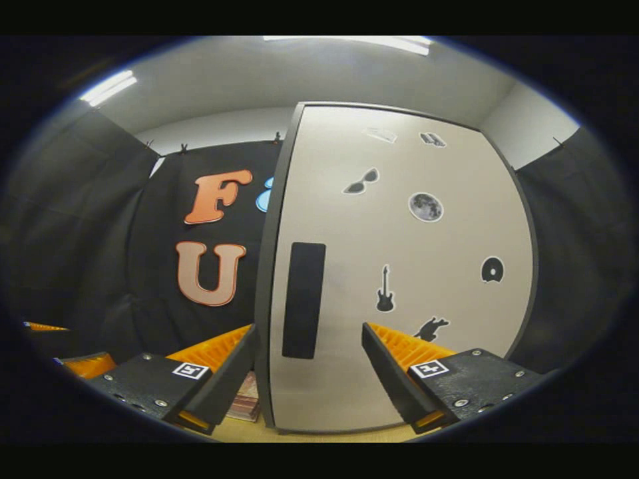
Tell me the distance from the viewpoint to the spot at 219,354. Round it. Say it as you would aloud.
Nine centimetres

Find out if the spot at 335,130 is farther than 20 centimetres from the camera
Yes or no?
Yes

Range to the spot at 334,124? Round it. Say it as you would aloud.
Thirty-one centimetres

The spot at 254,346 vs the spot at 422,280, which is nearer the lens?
The spot at 254,346

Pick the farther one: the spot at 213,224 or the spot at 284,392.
The spot at 213,224

